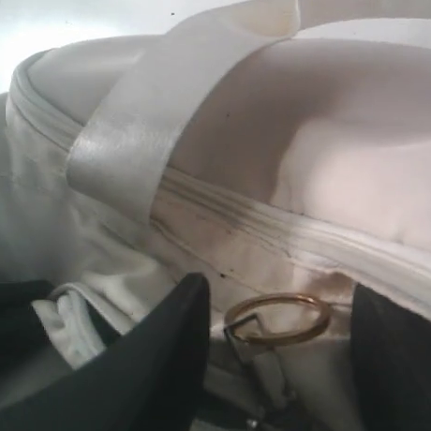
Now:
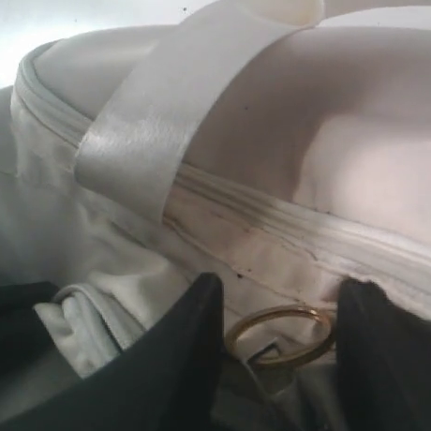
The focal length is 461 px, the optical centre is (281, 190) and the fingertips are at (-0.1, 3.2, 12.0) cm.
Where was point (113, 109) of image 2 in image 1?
[102, 115]
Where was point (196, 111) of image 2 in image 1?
[179, 118]
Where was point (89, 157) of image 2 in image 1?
[80, 162]
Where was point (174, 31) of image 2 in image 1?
[160, 41]
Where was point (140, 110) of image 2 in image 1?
[127, 116]
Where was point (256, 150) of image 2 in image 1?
[235, 155]
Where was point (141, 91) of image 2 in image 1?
[127, 99]
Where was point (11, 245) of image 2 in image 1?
[9, 245]
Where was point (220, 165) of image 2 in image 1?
[204, 169]
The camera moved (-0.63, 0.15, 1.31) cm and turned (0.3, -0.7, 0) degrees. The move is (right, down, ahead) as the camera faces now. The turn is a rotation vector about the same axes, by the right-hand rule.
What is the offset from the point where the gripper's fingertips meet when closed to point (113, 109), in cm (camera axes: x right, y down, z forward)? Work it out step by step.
Match in image 1: (102, 115)
Lens distortion: small
Without the rotation = (102, 115) rotated by (-0.3, 0.7, 0) degrees = (109, 118)
Shift in y = 118 - 109 = 9 px, too small to triangulate
Estimated depth ~ 15.5 cm
Right of the camera = (x - centre x) * depth / focal length = (113 - 281) * 15.5 / 461 = -5.6 cm
Down from the camera = (y - centre y) * depth / focal length = (109 - 190) * 15.5 / 461 = -2.7 cm
Offset = (right, down, depth) - fingertips = (-5.6, -2.7, 15.5) - (-0.1, 3.2, 12.0) = (-5.5, -5.9, 3.5) cm
Would the fingertips close on that exact spot? no
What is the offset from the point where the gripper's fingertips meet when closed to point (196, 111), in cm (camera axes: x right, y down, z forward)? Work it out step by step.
Match in image 1: (179, 118)
Lens distortion: small
Without the rotation = (179, 118) rotated by (-0.3, 0.7, 0) degrees = (185, 121)
Shift in x = 185 - 196 = -11 px
Pixels from centre = 185 - 281 = -96 px
Depth = (focal length * move right - pixels from centre * move ahead) / shift = (461 * (-0.63) - (-96) * 1.31) / (-11) = (-290.43 - (-125.76)) / (-11) = -164.67 / (-11) = 15.0 cm
Right of the camera = (x - centre x) * depth / focal length = (196 - 281) * 15.0 / 461 = -2.8 cm
Down from the camera = (y - centre y) * depth / focal length = (111 - 190) * 15.0 / 461 = -2.6 cm
Offset = (right, down, depth) - fingertips = (-2.8, -2.6, 15.0) - (-0.1, 3.2, 12.0) = (-2.7, -5.8, 3.0) cm
Would the fingertips close on that exact spot? no
